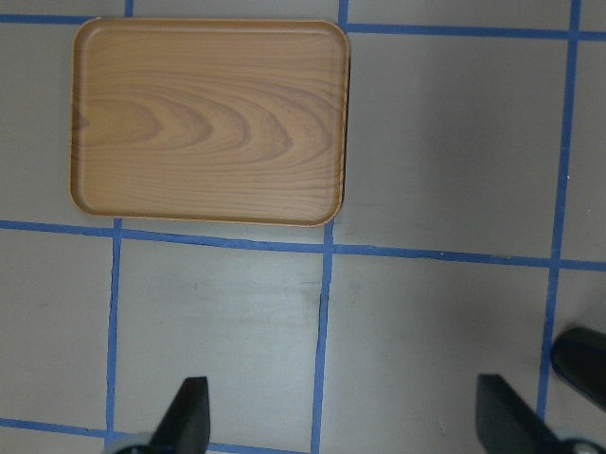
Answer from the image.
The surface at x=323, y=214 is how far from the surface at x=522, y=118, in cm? 23.3 cm
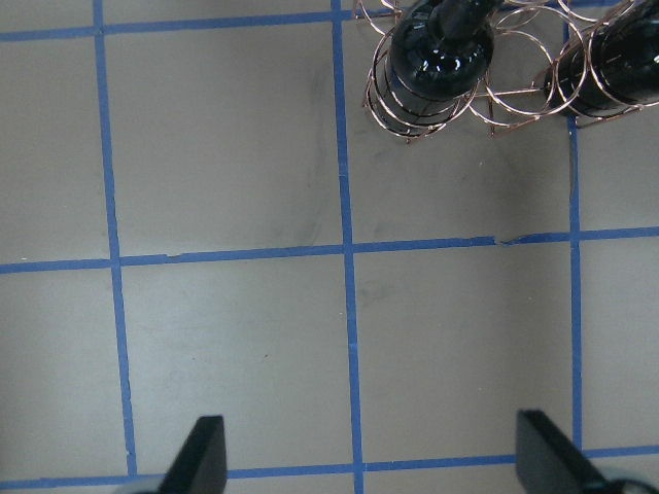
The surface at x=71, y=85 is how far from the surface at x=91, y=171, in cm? 8.9 cm
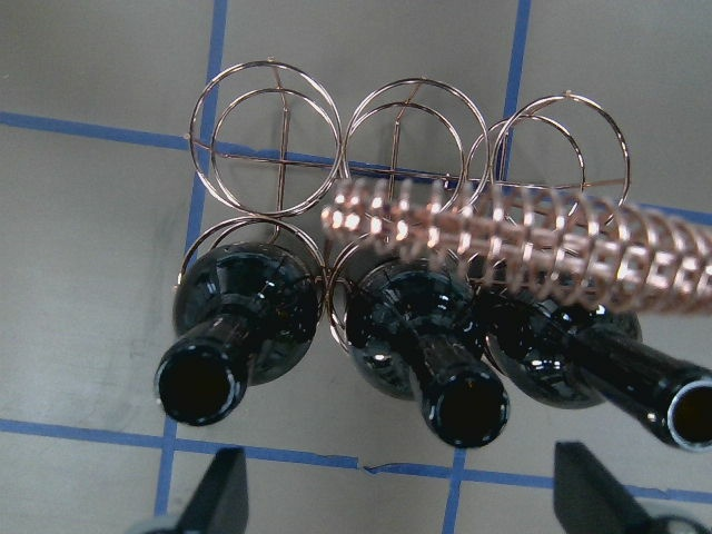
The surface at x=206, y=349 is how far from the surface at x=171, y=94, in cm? 29.9 cm
